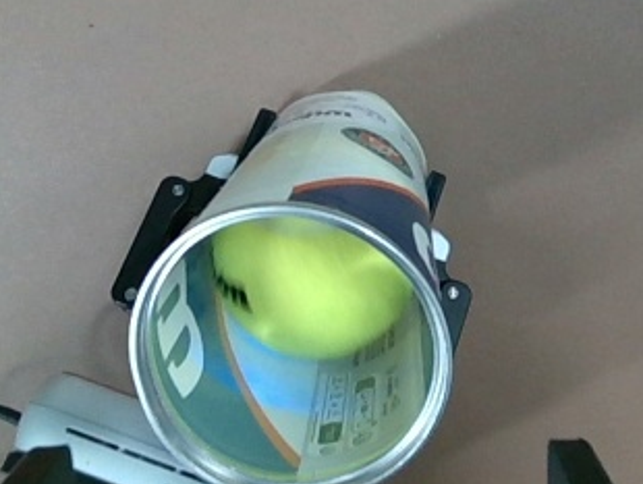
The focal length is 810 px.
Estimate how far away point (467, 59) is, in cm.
37.3
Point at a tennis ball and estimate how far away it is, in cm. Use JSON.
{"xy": [312, 289], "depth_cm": 23.2}
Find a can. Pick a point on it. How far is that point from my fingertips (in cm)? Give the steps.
Where the fingertips would meet: at (313, 456), depth ≈ 16.4 cm
Can: at (274, 424), depth ≈ 22.1 cm
Ahead = object depth − fingertip depth = 22.1 − 16.4 = 5.7 cm
Right of the fingertips ≈ -1.4 cm
Down from the fingertips ≈ 1.2 cm
Distance = √(ahead² + right² + down²) = √(5.7² + (-1.4)² + 1.2²) = 6.0 cm
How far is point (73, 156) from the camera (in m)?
0.389
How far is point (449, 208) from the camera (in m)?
0.389
